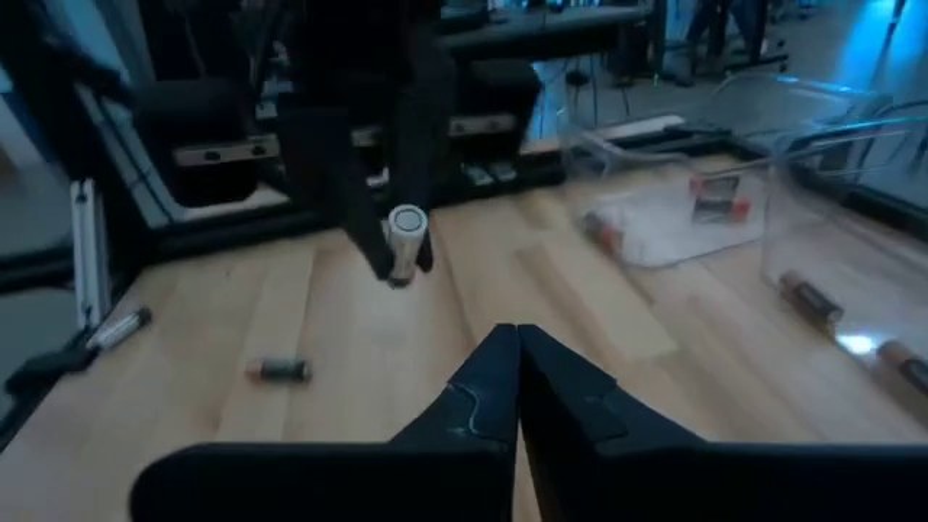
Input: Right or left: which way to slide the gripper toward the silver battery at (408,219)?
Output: Left.
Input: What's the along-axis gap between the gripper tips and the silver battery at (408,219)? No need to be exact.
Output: 85 millimetres.
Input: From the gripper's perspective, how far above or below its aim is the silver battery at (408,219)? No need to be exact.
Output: 6 millimetres up.
